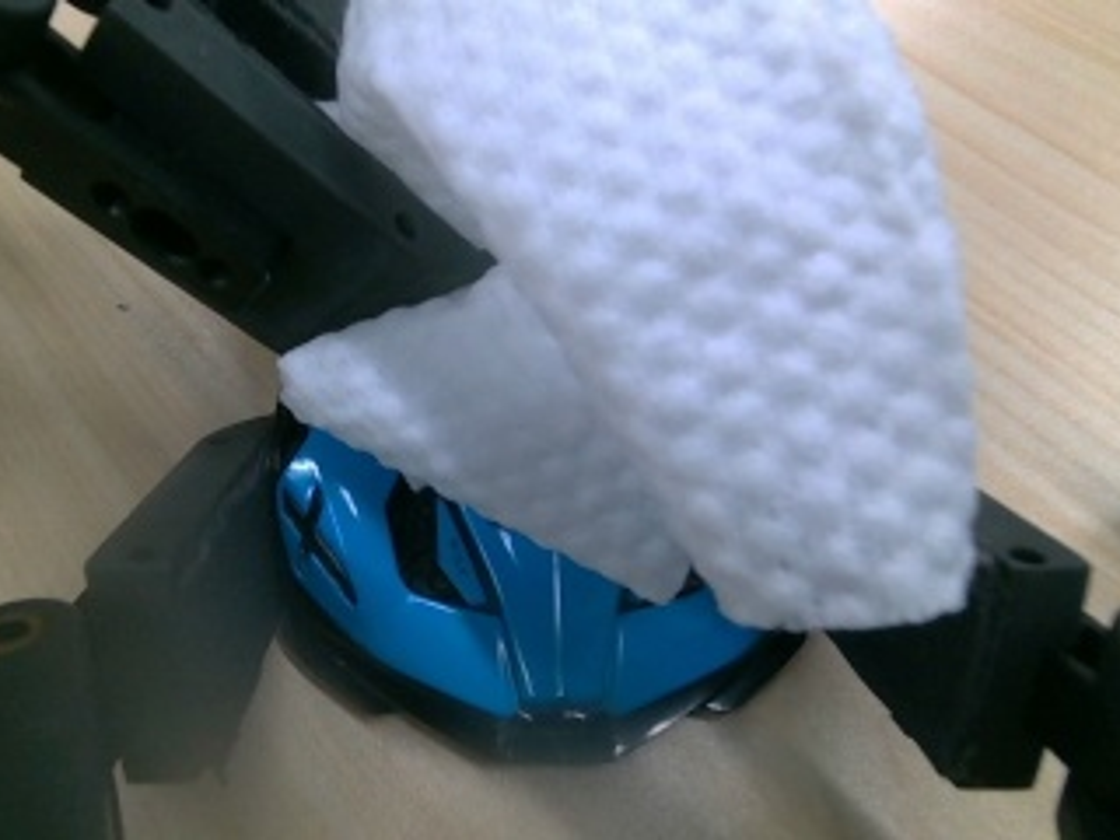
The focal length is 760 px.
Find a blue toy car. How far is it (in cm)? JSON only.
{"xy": [456, 624], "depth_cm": 7.5}
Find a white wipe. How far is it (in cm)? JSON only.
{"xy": [684, 393], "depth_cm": 5.6}
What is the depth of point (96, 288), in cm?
13.0
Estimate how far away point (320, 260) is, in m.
0.070
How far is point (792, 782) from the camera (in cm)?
9.2
